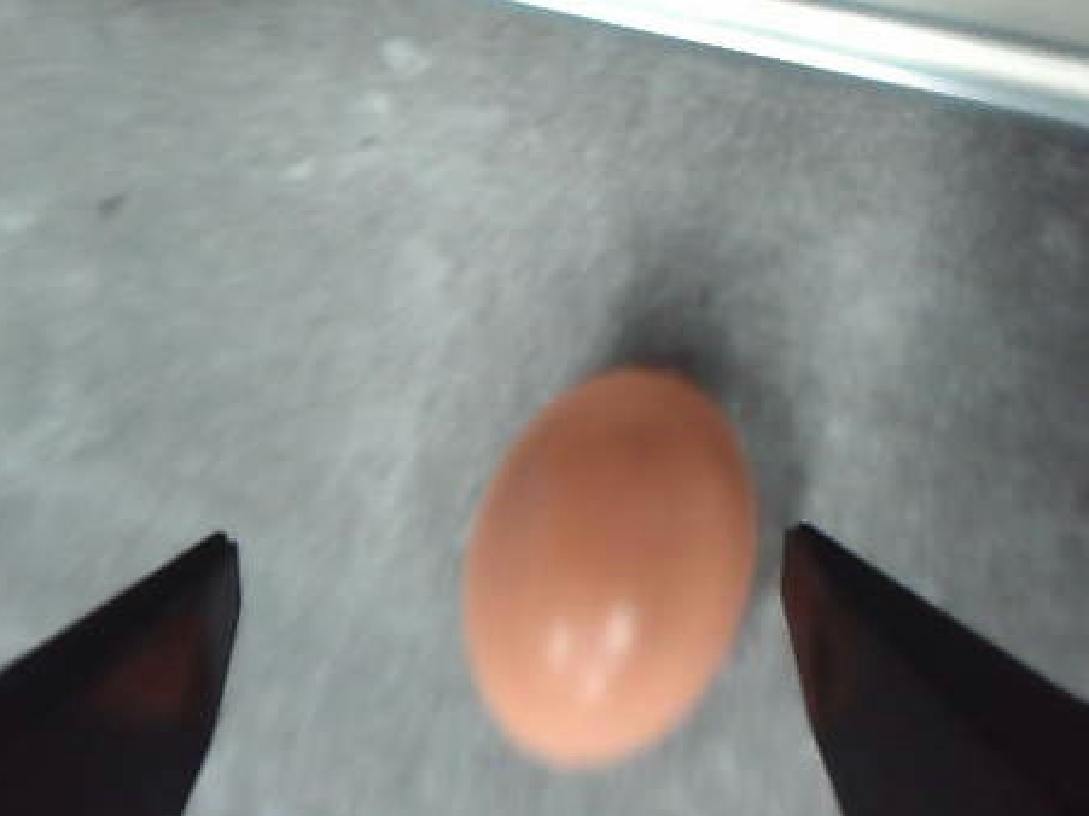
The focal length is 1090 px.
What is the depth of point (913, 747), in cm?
9.0
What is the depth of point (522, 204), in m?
0.207
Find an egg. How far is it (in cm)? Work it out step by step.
Pixel: (616, 525)
Endpoints: (543, 762), (672, 375)
Size in pixels = √((672 - 543)² + (762 - 375)²) = 408 px
Physical size ≈ 6.0 cm
Distance = focal length × physical size / size in pixels = 1090 × 6.0 / 408 = 16.0 cm
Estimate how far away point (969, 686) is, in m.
0.086
